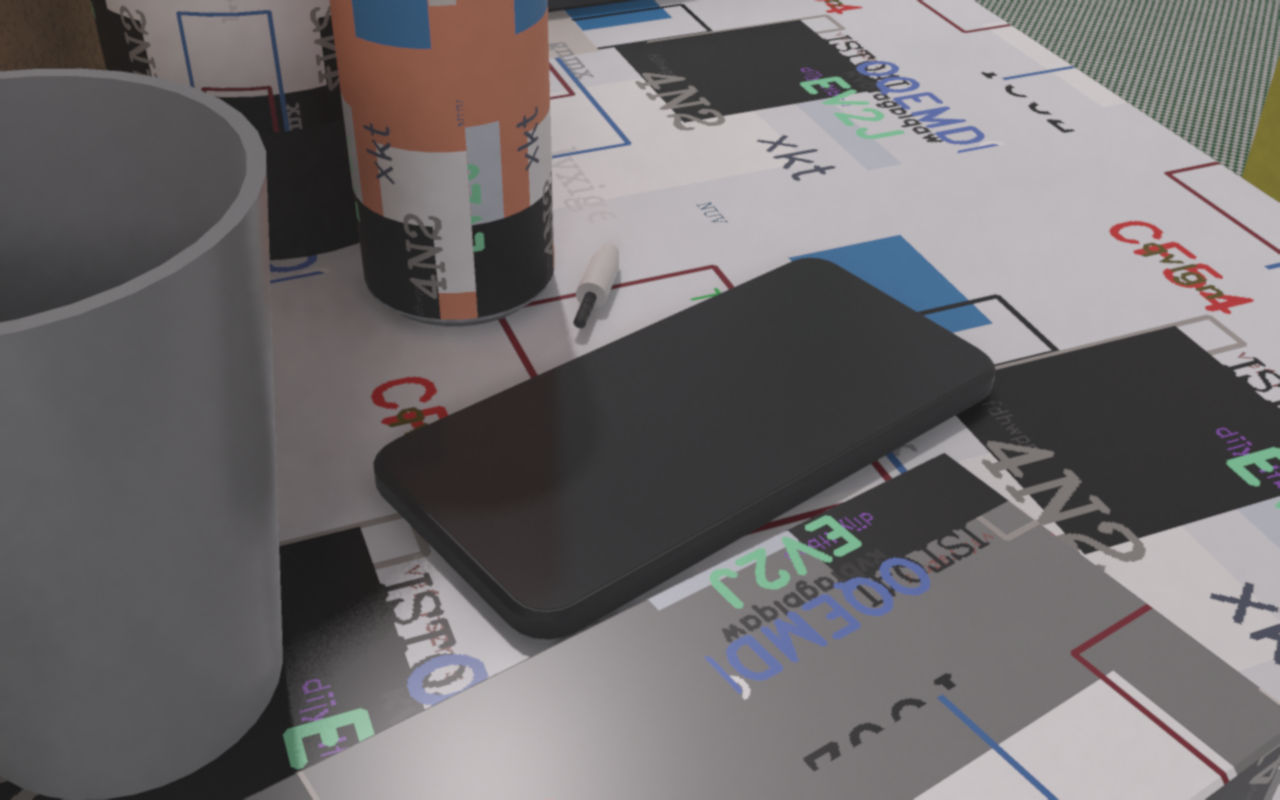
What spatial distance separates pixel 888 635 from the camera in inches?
7.53

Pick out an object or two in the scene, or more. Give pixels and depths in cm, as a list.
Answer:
- plug [596, 282]: 38.1 cm

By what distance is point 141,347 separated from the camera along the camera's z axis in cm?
19.6

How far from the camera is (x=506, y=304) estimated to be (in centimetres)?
37.4

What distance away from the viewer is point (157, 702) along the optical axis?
0.798 feet

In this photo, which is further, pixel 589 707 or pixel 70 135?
pixel 70 135

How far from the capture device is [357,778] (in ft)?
0.562

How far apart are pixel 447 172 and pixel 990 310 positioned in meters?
0.154

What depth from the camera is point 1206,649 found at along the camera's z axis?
0.623ft

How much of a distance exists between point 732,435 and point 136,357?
163 mm

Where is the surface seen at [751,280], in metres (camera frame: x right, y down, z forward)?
(0.030, -0.033, 0.383)

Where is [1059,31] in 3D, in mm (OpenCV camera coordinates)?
(782, -687, 2611)

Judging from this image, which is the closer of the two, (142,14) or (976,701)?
(976,701)

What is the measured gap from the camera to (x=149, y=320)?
19.5 cm

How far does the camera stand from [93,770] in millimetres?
250

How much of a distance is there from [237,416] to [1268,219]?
1.098 feet

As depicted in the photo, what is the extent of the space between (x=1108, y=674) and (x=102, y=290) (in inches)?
7.51

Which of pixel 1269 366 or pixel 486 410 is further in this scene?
pixel 1269 366
